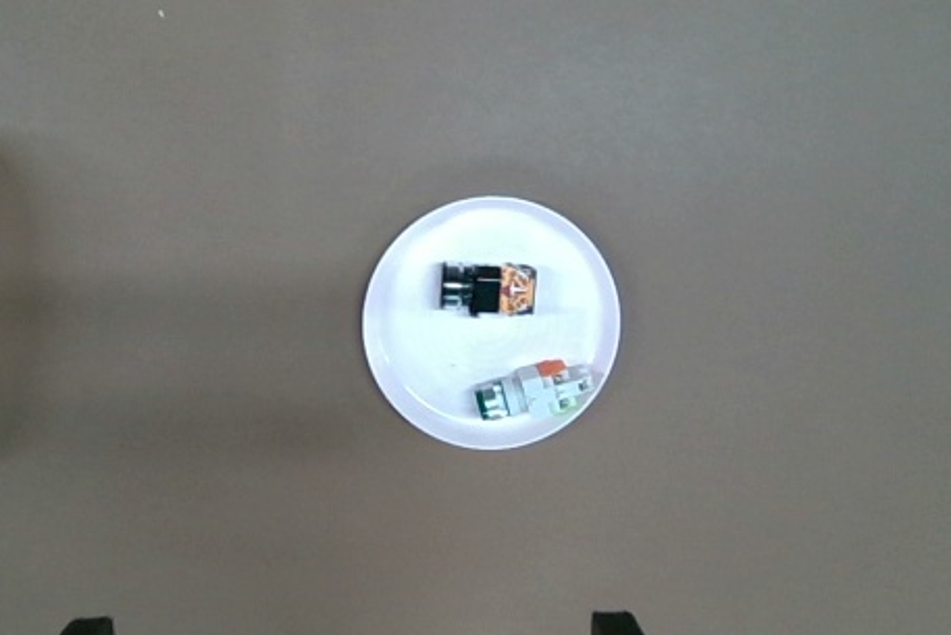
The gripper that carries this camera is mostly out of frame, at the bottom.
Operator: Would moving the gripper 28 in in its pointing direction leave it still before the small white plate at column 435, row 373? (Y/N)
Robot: N.
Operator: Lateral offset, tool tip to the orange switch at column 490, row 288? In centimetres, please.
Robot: 7.3 cm right.
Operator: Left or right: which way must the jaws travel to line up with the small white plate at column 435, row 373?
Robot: Right.
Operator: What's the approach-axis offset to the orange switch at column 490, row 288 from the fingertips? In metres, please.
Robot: Approx. 0.408 m.
